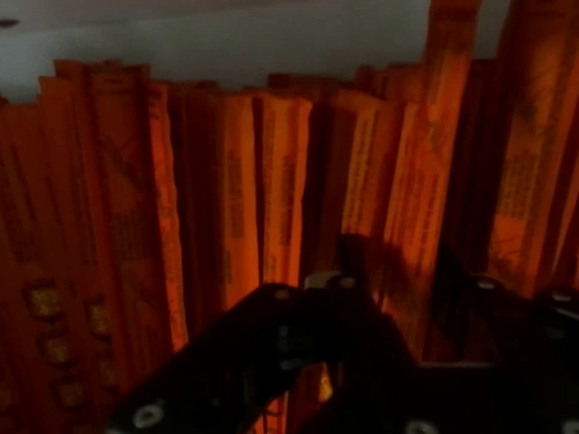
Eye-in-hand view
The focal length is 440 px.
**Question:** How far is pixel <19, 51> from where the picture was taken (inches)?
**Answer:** 6.6 in

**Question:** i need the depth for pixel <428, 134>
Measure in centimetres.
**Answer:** 12.6 cm

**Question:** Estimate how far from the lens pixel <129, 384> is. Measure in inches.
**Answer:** 7.5 in

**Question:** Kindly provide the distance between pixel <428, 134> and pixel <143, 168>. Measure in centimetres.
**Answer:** 9.6 cm

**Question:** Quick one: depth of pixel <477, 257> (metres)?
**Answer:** 0.152 m

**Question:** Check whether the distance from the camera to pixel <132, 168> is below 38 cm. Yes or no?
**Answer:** Yes

